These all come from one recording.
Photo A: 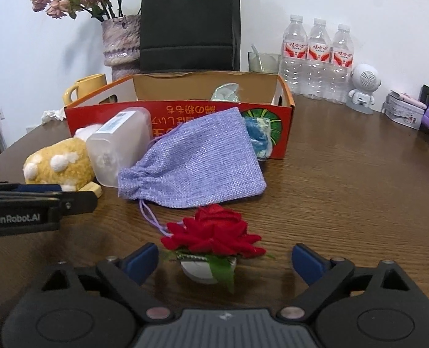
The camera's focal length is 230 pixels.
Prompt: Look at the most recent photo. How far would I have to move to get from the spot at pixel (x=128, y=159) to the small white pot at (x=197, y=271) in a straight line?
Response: around 15.8 centimeters

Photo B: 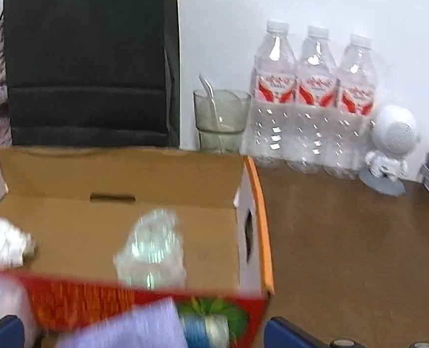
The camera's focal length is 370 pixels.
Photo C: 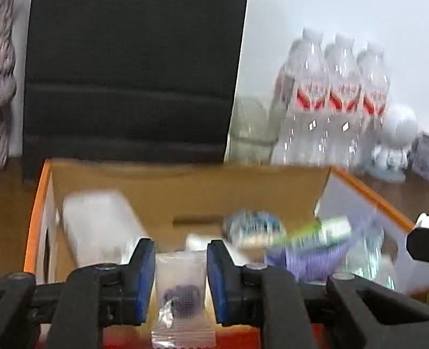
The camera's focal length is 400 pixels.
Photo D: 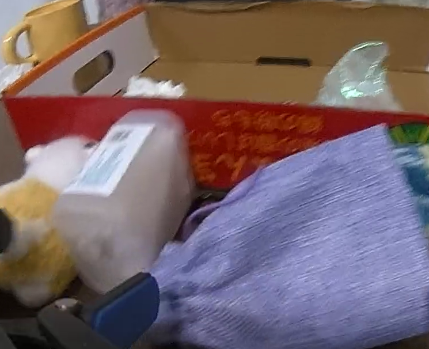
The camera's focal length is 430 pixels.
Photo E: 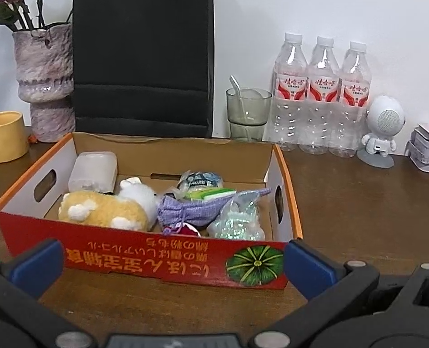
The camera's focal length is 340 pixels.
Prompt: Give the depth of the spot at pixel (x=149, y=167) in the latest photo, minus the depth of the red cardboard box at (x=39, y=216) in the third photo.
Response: 25.6 centimeters

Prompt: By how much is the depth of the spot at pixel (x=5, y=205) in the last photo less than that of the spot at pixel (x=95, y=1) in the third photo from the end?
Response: 7.4 centimeters

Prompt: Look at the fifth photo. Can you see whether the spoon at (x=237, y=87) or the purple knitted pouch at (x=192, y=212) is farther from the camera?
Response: the spoon

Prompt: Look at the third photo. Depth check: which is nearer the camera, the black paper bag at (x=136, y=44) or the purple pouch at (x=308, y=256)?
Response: the purple pouch

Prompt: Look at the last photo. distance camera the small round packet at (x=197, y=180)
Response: around 49.8 centimeters

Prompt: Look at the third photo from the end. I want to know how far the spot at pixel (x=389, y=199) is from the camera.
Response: around 59.8 centimeters

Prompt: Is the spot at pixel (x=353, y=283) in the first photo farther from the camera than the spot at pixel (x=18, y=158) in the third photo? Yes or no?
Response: no

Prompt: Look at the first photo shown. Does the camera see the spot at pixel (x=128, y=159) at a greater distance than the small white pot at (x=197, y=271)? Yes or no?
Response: yes

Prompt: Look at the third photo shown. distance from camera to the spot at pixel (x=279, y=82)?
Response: around 61.8 centimeters

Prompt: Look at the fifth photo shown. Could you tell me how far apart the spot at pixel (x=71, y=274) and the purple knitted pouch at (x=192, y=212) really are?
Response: around 15.6 centimeters

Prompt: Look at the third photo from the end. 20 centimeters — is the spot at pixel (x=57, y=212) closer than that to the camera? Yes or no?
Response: no

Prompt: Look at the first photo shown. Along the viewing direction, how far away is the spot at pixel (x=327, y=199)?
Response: around 21.9 centimeters

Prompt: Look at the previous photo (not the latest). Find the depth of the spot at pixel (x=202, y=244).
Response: around 19.1 centimeters

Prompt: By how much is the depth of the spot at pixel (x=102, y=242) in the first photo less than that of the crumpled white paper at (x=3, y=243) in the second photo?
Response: 13.2 centimeters

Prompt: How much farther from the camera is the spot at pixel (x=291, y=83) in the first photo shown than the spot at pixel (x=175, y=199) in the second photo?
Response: 10.0 centimeters

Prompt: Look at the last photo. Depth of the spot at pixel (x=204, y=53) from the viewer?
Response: around 52.3 centimeters

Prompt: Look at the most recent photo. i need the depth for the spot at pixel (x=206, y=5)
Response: around 48.6 centimeters

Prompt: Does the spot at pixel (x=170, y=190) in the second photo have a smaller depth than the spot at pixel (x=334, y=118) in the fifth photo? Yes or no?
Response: yes

